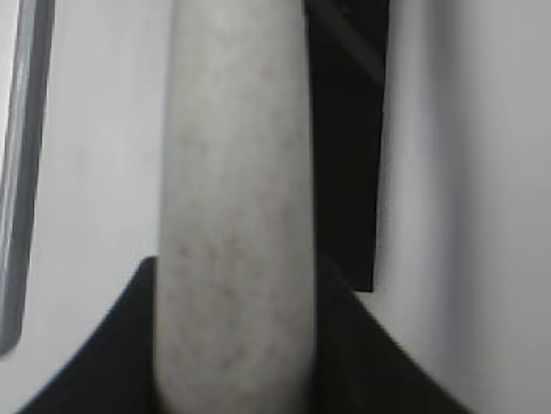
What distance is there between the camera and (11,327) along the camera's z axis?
11.47 inches

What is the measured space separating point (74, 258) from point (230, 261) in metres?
0.217

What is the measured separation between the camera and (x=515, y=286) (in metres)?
0.282

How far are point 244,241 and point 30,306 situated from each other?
22.7 centimetres

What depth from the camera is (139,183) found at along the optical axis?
29.3cm

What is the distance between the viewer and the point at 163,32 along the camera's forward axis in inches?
11.59

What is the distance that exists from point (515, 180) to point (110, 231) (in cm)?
15.2

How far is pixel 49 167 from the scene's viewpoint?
0.296 m

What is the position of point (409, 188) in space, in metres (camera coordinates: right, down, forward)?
(0.050, -0.007, 0.286)

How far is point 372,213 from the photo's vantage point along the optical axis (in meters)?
0.283

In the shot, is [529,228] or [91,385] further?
[529,228]

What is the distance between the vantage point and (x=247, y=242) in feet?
0.293

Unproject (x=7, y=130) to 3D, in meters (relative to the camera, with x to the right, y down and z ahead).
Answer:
(-0.103, -0.029, 0.290)

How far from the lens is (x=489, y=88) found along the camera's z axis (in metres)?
0.285

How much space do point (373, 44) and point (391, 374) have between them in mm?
216

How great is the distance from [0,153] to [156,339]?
0.219 m

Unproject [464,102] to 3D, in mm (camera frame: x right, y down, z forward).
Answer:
(70, -39, 286)

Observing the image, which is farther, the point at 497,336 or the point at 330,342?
the point at 497,336

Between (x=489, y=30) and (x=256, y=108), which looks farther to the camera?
(x=489, y=30)

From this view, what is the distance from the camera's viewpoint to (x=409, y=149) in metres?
0.286

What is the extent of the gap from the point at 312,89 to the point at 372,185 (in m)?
0.042
